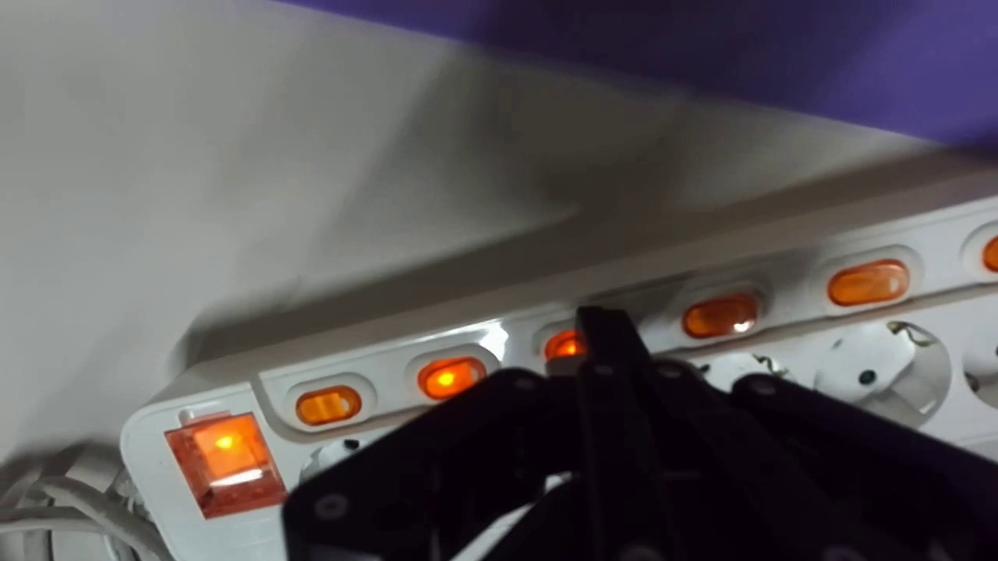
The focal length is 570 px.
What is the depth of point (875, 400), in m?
0.18
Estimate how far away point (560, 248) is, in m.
0.20
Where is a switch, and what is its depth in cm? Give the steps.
Position in the image: (722, 315)
Opposite edges: (681, 324), (758, 307)
Size in pixels = √((758 − 681)² + (324 − 307)²) = 79 px
True size ≈ 2.3 cm
Depth = focal length × true size / size in pixels = 570 × 2.3 / 79 = 16.6 cm
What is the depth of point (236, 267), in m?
0.21
